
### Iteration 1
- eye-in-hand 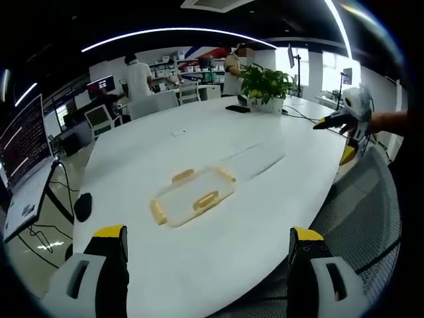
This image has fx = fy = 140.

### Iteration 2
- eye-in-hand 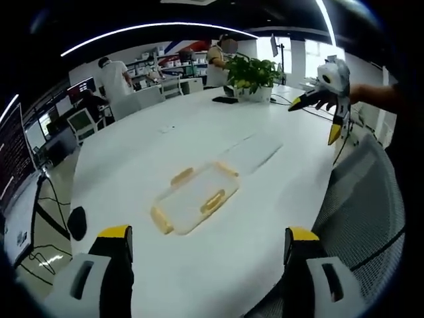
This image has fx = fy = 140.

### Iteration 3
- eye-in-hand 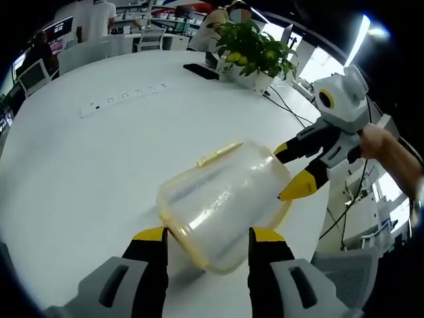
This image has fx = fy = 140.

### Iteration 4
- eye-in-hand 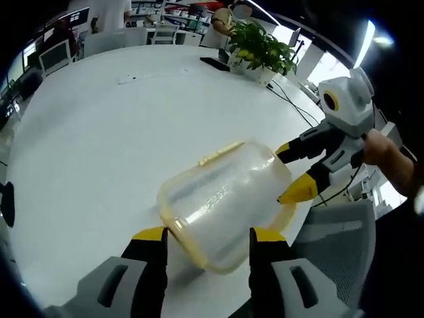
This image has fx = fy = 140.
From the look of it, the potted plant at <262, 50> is forty-seven centimetres from the camera.
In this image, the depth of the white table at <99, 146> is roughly nineteen centimetres.
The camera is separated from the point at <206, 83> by forty-two centimetres.
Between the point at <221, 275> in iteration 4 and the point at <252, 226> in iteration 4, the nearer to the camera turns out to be the point at <252, 226> in iteration 4.
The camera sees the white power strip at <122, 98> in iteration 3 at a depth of twenty-eight centimetres.
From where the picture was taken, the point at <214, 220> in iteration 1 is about twenty-six centimetres away.
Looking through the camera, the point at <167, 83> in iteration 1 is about four hundred thirty-six centimetres away.
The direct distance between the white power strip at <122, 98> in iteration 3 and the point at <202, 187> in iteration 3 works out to thirty-three centimetres.
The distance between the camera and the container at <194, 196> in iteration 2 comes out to twenty-nine centimetres.
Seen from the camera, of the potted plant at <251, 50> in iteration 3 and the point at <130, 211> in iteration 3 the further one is the potted plant at <251, 50> in iteration 3.
